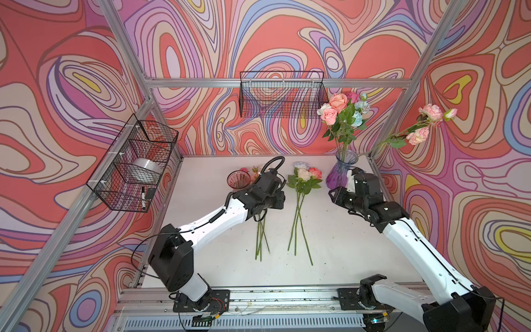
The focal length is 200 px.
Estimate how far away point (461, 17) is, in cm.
71.3
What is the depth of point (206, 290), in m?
0.641
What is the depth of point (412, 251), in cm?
46.6
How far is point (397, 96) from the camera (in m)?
1.002
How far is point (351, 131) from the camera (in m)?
0.851
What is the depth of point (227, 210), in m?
0.536
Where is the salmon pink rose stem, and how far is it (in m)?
(338, 101), 0.779 m
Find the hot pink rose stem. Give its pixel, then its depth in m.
(353, 97), 0.881 m
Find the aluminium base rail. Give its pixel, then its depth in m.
(313, 308), 0.738 m
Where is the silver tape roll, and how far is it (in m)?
(143, 165), 0.749 m
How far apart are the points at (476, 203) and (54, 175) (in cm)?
124.2
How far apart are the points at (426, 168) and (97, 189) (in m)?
1.213
